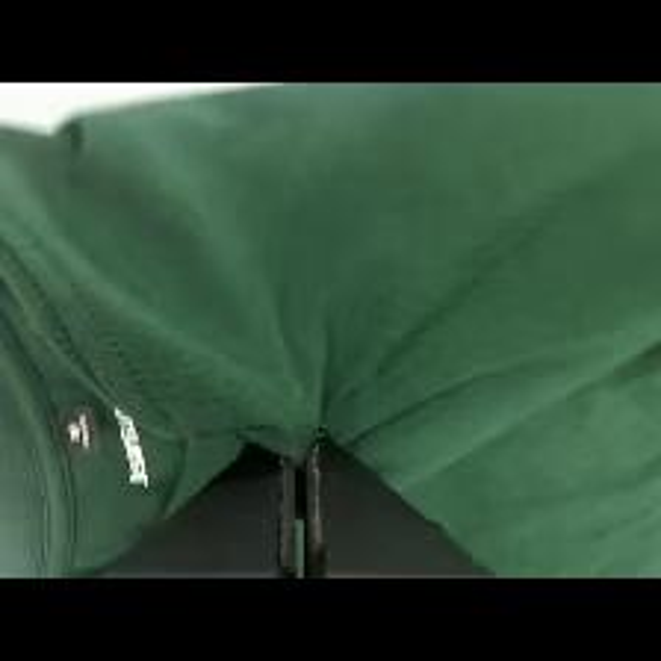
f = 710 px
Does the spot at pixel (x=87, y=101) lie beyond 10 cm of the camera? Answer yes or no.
Yes.
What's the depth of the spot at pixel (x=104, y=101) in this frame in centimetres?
20.5 cm.
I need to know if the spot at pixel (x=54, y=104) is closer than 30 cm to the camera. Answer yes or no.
Yes.
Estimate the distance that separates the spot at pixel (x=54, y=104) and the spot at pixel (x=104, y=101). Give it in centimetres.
1.4 cm.
